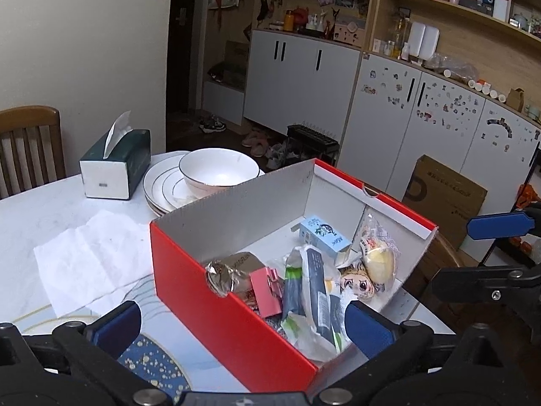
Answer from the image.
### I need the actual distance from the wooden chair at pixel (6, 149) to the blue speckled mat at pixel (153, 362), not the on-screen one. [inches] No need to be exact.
Roughly 42 in.

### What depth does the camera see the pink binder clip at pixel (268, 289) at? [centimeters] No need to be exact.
Roughly 33 cm.

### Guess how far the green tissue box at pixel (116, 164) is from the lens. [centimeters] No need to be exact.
Roughly 47 cm.

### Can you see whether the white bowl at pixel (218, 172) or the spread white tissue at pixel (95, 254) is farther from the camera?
The white bowl.

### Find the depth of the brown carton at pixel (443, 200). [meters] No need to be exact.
Roughly 1.48 m.

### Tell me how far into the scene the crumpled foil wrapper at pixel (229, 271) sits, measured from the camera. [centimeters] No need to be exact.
Roughly 35 cm.

